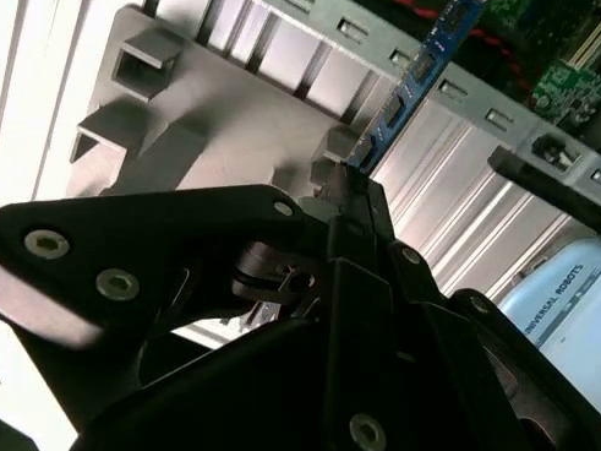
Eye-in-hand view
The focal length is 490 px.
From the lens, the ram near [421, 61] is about 6.3 in away.
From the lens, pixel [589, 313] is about 15.8 in away.
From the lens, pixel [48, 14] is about 13.7 in away.
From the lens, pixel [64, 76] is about 14.6 in away.
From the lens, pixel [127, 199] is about 3.7 in away.
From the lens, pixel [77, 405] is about 2.7 in away.
